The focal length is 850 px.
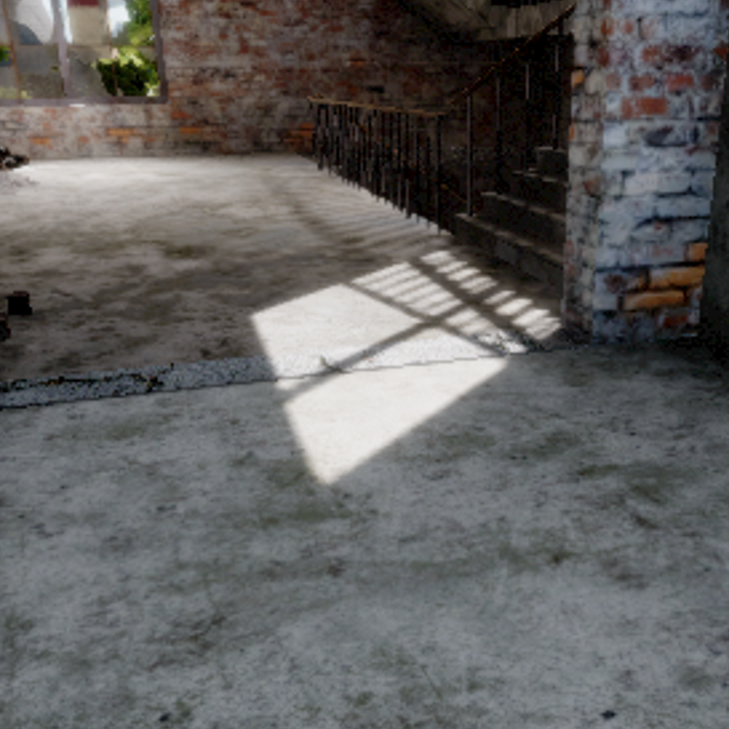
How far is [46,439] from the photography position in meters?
2.84

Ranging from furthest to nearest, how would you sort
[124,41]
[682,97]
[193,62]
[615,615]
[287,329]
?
[124,41], [193,62], [287,329], [682,97], [615,615]

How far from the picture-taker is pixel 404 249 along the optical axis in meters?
5.67

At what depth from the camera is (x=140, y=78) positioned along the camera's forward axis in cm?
3060

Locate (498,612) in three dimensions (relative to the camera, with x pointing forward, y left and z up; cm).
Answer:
(179, -29, -54)

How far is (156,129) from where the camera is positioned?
41.7 ft

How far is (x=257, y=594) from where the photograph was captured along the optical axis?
1.91m

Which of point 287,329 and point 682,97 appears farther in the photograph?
point 287,329

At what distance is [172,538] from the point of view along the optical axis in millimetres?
2176

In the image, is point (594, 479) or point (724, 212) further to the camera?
point (724, 212)

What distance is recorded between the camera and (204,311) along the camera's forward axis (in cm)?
429

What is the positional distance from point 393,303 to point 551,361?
1.15m

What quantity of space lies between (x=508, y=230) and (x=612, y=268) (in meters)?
1.98

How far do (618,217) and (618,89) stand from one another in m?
0.48

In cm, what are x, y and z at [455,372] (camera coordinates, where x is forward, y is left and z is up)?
(331, -37, -4)

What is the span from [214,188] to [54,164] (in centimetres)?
392

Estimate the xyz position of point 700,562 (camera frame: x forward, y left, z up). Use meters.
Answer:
(1.93, -0.80, -0.47)

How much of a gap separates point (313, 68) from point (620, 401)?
36.1ft

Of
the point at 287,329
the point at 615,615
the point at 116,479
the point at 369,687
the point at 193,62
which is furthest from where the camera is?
the point at 193,62

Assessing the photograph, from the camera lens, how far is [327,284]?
4.77m

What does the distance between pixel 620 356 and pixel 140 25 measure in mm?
29504

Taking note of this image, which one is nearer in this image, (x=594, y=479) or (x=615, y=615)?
(x=615, y=615)

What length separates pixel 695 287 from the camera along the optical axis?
141 inches
